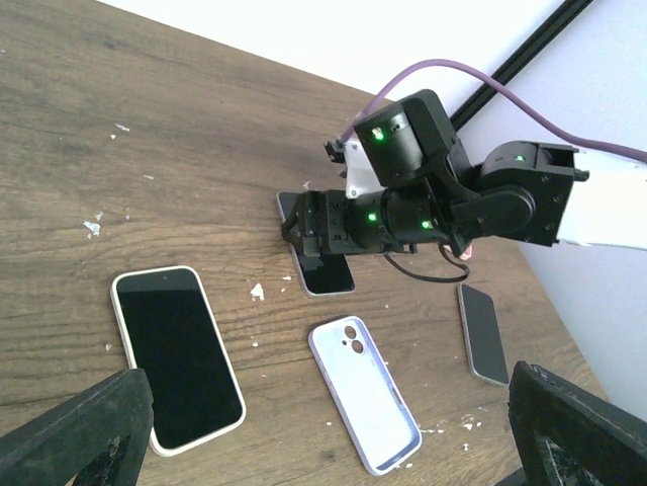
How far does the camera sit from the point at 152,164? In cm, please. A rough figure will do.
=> 43 cm
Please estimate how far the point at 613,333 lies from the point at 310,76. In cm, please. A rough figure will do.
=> 73 cm
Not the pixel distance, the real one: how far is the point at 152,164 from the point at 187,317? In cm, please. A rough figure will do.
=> 18 cm
